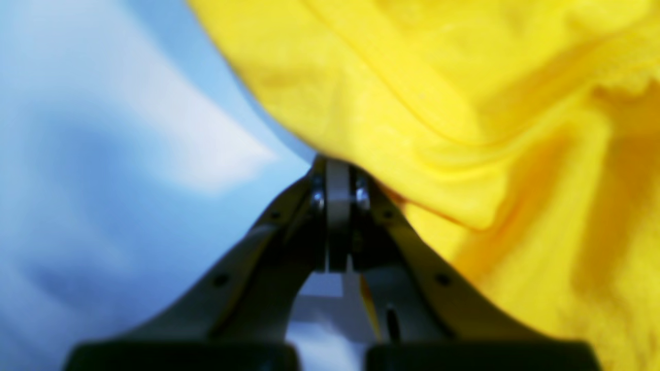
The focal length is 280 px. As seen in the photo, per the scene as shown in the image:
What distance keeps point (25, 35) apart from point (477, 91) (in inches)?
7.47

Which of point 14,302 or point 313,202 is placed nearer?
point 313,202

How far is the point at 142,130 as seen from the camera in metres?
0.116

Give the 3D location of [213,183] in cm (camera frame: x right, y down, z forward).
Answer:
(-5.3, -0.2, 12.0)

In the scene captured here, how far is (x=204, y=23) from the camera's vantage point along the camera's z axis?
0.106m

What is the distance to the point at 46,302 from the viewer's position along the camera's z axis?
5.60 inches

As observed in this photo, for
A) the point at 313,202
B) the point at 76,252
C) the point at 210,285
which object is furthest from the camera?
the point at 76,252

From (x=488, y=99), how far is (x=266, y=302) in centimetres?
11.7

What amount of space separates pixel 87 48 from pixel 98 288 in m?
0.109

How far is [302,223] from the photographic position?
0.287 ft

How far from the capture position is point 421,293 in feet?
0.196

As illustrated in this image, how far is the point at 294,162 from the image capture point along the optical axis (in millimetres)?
120

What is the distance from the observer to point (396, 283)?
0.239ft

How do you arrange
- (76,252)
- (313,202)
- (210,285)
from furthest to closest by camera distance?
1. (76,252)
2. (313,202)
3. (210,285)

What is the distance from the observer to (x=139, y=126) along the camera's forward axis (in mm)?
115

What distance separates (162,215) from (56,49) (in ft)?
0.260

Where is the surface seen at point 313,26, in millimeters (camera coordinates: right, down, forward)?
(-8, -63, 108)

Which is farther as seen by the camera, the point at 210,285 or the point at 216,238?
the point at 216,238

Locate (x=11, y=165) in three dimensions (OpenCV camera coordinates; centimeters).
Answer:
(-15.3, -1.1, 12.9)

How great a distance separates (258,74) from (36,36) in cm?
9.4

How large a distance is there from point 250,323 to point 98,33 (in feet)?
0.416

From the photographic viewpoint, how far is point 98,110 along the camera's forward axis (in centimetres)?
11.5

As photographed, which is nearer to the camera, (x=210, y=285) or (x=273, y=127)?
(x=210, y=285)
